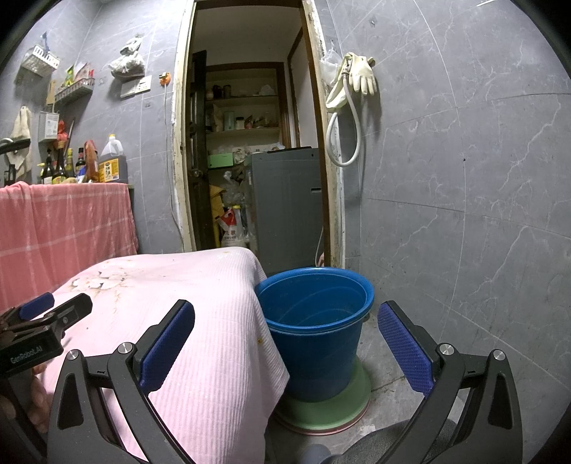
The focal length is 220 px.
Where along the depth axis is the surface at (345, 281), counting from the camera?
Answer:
The camera is 534 mm from the surface at (345, 281).
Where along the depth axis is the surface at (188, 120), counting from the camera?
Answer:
The camera is 922 mm from the surface at (188, 120).
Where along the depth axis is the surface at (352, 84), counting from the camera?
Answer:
The camera is 705 mm from the surface at (352, 84).
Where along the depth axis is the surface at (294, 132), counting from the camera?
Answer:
The camera is 2006 mm from the surface at (294, 132).
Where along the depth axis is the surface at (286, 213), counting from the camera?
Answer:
The camera is 1368 mm from the surface at (286, 213).
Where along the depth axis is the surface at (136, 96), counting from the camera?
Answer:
The camera is 707 mm from the surface at (136, 96).
